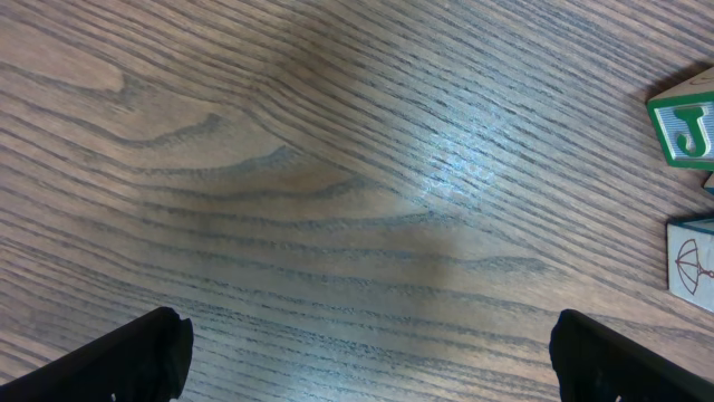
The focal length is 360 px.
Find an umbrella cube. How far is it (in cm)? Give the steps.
Location: (692, 259)
Endpoints: (690, 221), (690, 302)
Size in the image = 302 − 221 = 81 px
Real size ≈ 3.3 cm
Distance = focal length × real size ÷ size in the image = 360 × 3.3 ÷ 81 = 14.7 cm
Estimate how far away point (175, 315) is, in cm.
9.0
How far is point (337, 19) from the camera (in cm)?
13.8
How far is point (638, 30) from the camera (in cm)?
13.9
